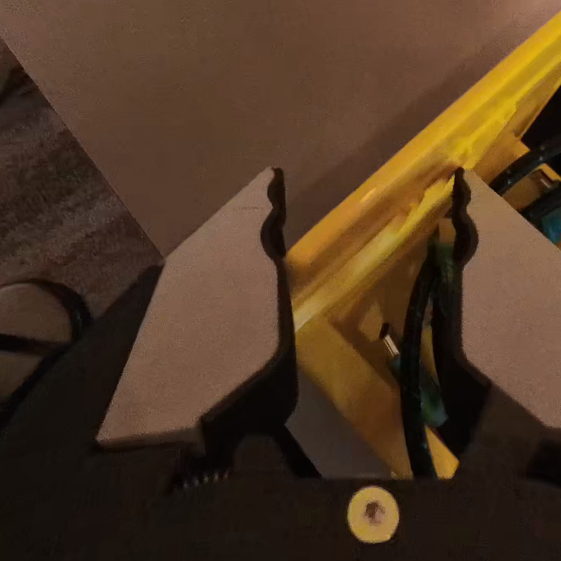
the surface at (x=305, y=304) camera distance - 12.3 cm
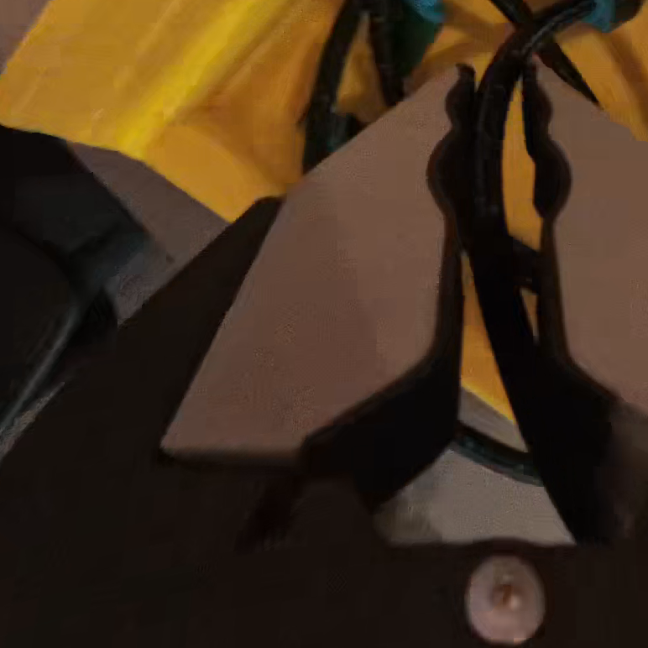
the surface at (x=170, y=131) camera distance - 17.8 cm
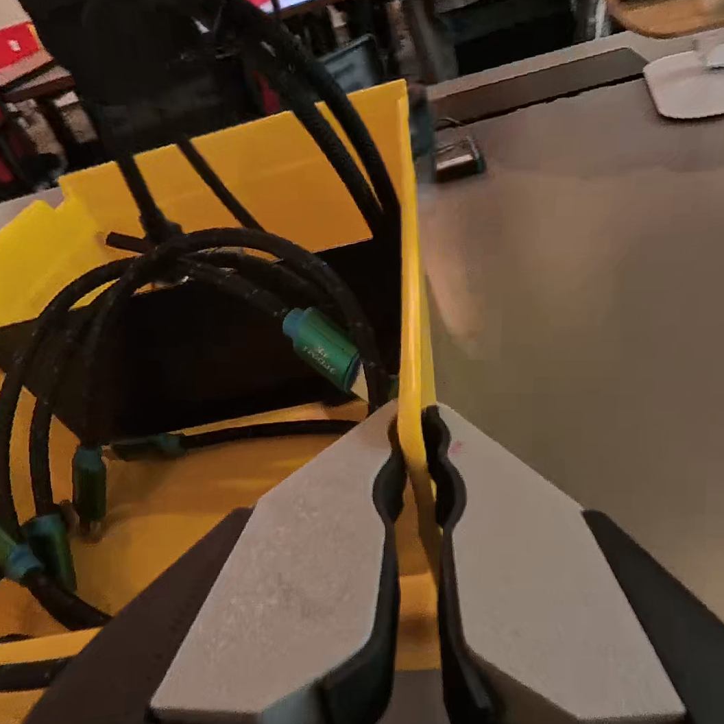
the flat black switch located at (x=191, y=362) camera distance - 26.7 cm
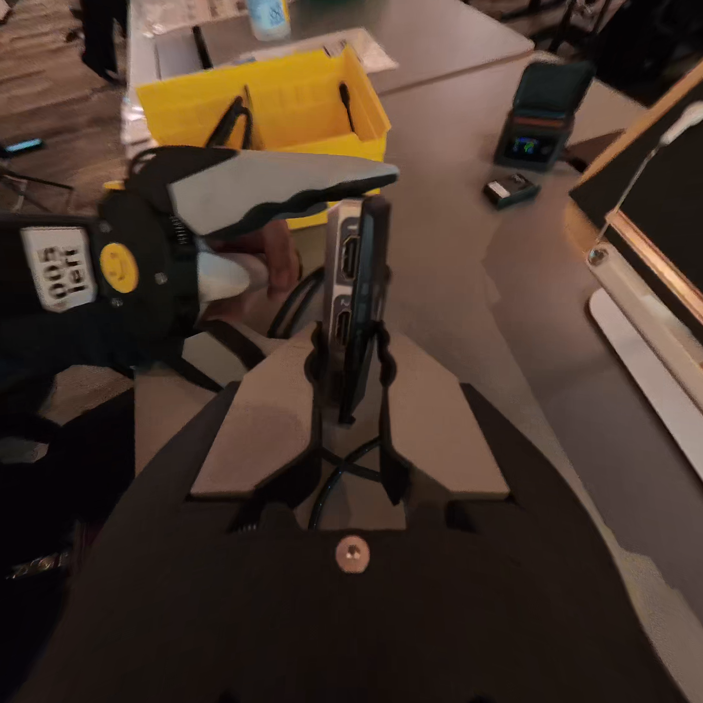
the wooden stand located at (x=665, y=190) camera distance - 18.9 cm
